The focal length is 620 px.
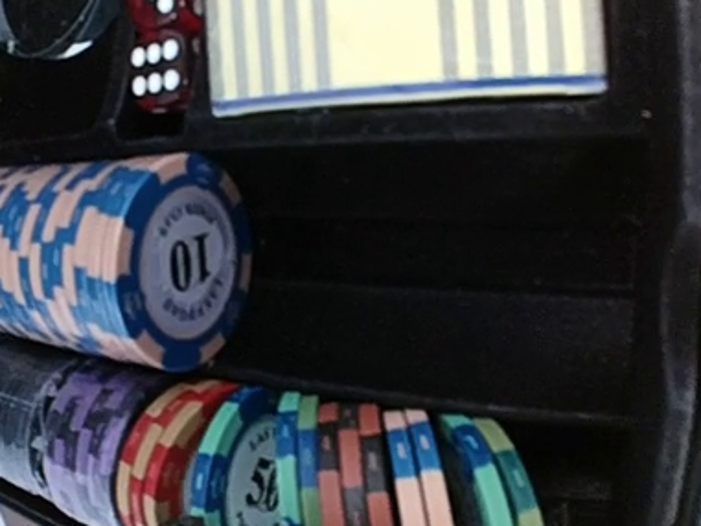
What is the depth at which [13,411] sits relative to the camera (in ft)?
0.41

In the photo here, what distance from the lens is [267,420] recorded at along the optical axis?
11.1 cm

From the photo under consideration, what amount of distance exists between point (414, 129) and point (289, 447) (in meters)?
0.05

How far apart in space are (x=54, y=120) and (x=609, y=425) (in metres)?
0.15

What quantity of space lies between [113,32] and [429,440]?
11.7cm

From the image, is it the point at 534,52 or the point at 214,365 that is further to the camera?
the point at 214,365

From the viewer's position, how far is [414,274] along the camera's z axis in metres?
0.11

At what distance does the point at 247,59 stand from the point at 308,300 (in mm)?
48

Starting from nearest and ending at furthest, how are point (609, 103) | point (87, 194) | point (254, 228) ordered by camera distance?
1. point (609, 103)
2. point (87, 194)
3. point (254, 228)

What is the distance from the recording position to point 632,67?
0.07 metres

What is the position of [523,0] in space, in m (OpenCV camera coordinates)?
(0.024, -0.036, 0.078)

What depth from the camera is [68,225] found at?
3.89 inches

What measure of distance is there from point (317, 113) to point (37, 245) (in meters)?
0.06

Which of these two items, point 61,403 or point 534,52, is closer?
point 534,52

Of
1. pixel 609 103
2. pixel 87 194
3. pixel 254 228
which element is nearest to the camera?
pixel 609 103

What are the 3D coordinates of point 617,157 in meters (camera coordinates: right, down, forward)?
(0.040, -0.016, 0.086)

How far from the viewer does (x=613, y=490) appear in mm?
100

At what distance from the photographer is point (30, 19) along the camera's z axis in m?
0.14

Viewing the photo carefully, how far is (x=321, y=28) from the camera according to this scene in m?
0.09

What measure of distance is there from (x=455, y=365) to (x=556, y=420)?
2.0 centimetres

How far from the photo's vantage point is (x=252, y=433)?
0.11 meters

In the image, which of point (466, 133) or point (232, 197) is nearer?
point (466, 133)

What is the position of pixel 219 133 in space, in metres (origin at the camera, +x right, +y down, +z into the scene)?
(-0.023, -0.023, 0.105)
